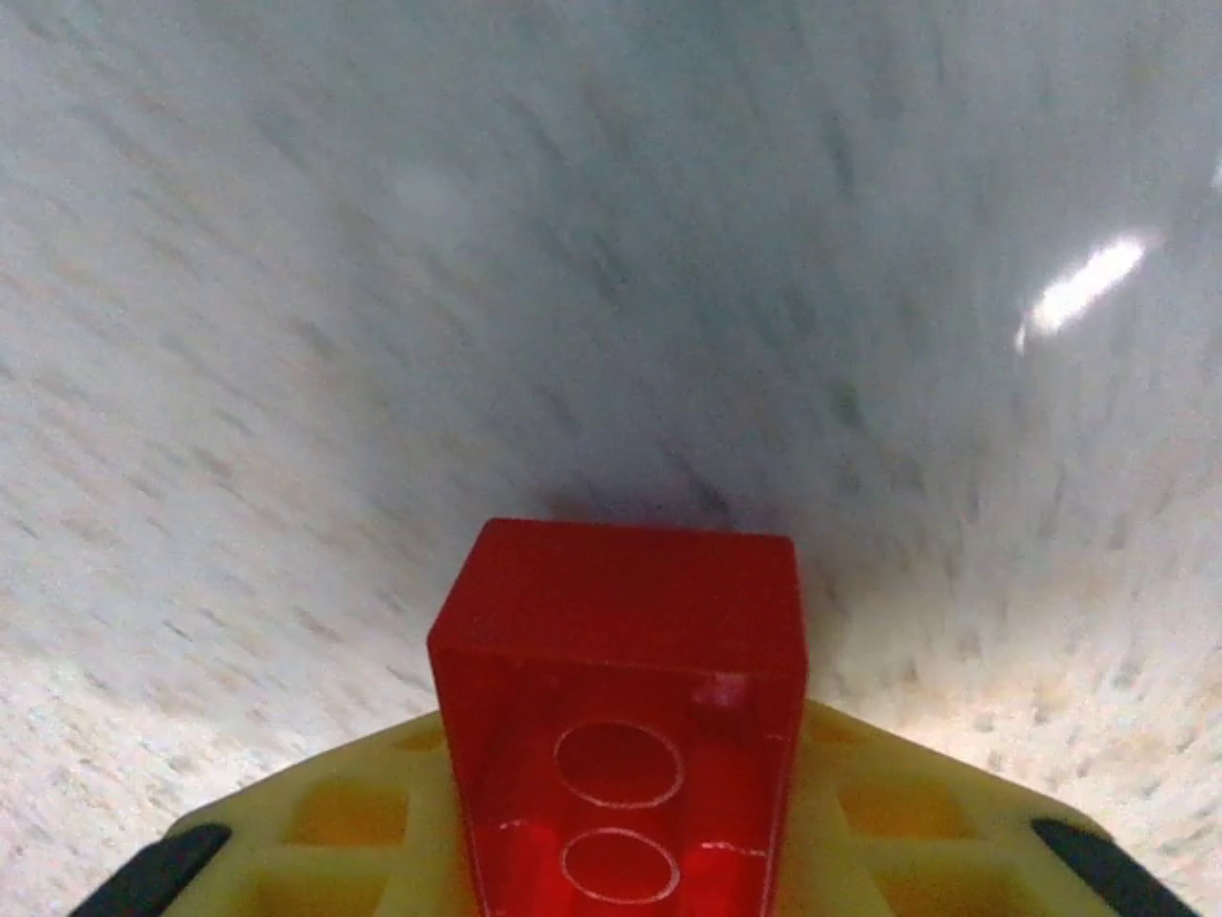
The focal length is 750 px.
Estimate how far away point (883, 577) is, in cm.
8.6
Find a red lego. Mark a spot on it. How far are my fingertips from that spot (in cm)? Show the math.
Where the fingertips would meet: at (624, 743), depth ≈ 9.3 cm
Red lego: at (621, 667), depth ≈ 6.0 cm
Ahead = object depth − fingertip depth = 6.0 − 9.3 = -3.3 cm
Right of the fingertips ≈ -0.1 cm
Down from the fingertips ≈ -1.8 cm
Distance = √(ahead² + right² + down²) = √((-3.3)² + (-0.1)² + (-1.8)²) = 3.8 cm
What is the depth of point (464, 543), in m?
0.095
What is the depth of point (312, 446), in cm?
9.2
